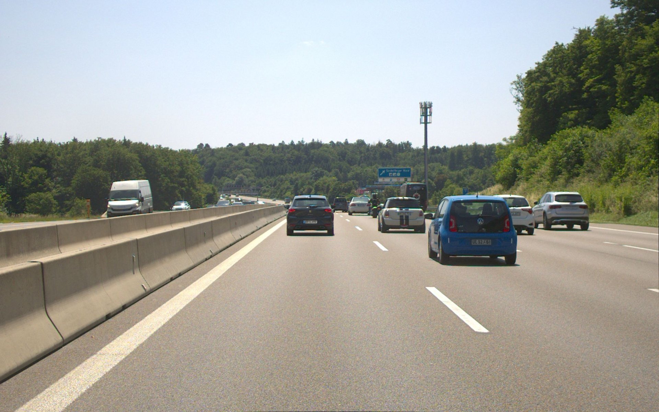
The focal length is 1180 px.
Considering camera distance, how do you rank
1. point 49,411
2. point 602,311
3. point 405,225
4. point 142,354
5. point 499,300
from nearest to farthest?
1. point 49,411
2. point 142,354
3. point 602,311
4. point 499,300
5. point 405,225

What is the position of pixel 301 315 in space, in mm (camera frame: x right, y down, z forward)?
(-315, 1404, 14583)

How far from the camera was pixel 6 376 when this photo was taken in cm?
913

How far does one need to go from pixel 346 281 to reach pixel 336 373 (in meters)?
10.1

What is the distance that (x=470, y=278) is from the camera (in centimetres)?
2077

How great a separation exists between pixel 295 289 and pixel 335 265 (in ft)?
20.6

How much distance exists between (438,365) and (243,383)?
1931mm

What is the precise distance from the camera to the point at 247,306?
15.6 m

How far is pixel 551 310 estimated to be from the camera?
15336 millimetres

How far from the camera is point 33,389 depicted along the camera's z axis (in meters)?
9.15

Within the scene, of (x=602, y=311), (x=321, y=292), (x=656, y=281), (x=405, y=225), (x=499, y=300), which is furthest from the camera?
(x=405, y=225)

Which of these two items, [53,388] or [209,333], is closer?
[53,388]

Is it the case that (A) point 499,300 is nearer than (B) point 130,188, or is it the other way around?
(A) point 499,300

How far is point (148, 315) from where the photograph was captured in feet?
47.8

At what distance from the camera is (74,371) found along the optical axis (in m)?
9.98

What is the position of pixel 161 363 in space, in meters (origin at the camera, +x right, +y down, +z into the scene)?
(-1.48, 1.43, 10.48)

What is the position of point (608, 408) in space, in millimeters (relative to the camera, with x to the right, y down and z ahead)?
(2002, 1464, 8373)

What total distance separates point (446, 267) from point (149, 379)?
48.5ft

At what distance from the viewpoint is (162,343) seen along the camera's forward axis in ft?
39.1

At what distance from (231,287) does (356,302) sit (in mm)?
3005

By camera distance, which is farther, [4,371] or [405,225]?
[405,225]

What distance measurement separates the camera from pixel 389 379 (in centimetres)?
961

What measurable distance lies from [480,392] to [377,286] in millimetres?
10157
